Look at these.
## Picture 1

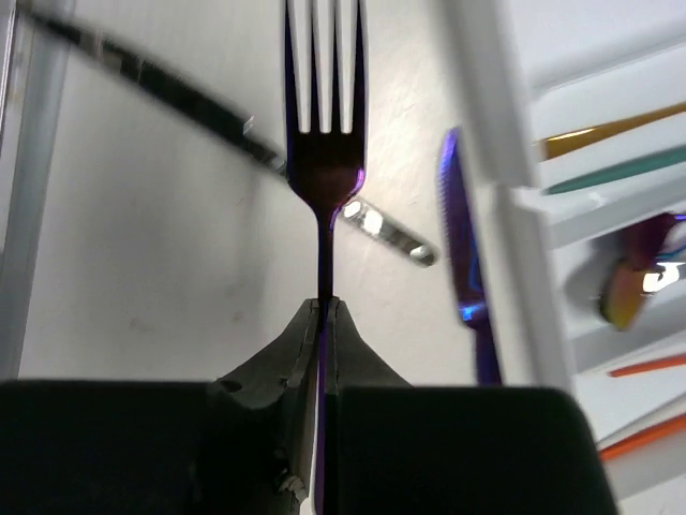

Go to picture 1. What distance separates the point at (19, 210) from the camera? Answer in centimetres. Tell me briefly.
About 20.8 cm from the camera.

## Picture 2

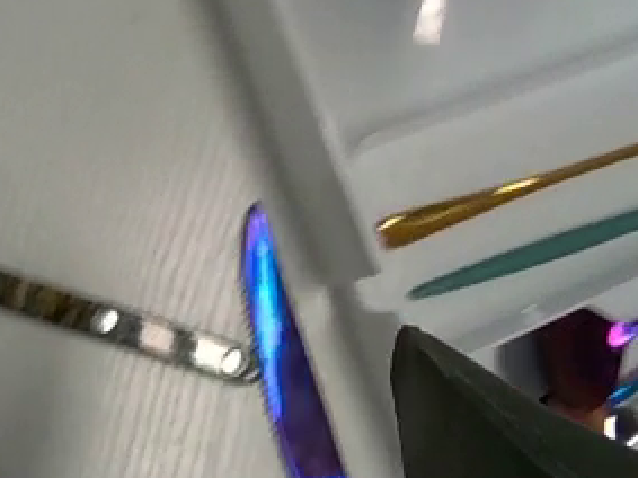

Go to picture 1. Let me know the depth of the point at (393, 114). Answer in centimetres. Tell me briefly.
Close to 22.4 cm.

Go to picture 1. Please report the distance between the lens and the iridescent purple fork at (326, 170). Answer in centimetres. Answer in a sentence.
The depth is 12.5 cm.

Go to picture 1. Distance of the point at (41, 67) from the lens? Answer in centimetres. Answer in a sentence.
It's about 19.4 cm away.

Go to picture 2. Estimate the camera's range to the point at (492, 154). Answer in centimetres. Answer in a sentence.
The camera is 35.6 cm from the point at (492, 154).

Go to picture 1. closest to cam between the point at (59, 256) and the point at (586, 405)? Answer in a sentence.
The closer one is the point at (59, 256).

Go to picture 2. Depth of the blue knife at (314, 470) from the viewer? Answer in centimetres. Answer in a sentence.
That's 31.2 cm.

